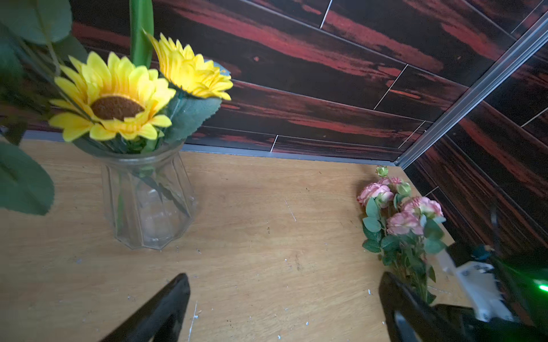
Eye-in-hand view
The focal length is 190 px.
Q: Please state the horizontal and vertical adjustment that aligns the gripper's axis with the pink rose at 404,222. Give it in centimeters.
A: Right 25.5 cm, down 17.7 cm.
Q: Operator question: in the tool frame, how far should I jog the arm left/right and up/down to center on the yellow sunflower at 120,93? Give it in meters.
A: Left 0.129 m, up 0.072 m.
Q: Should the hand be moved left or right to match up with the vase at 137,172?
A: Left.
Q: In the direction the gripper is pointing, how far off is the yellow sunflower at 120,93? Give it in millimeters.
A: 103 mm.
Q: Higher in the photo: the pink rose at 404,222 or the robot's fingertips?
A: The pink rose at 404,222.
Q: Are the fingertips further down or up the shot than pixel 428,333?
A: Up.
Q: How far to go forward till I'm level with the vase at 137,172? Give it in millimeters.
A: 85 mm.
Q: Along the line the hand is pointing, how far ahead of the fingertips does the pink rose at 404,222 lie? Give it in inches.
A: 9.8 in.
